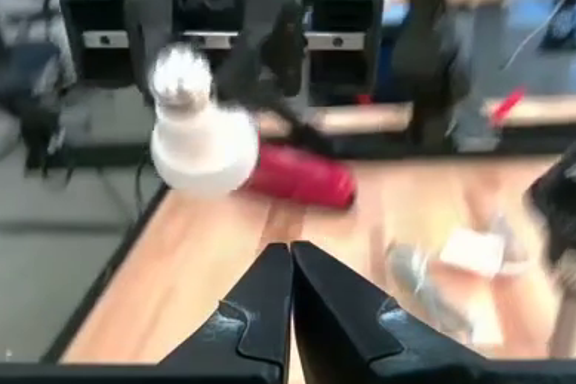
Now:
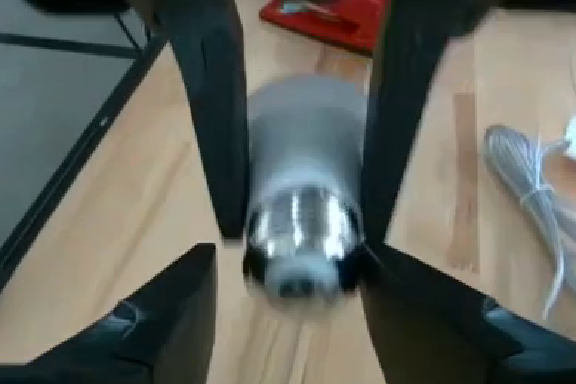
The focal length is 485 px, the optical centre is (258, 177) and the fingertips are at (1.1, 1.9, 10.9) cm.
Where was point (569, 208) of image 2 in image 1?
[446, 296]
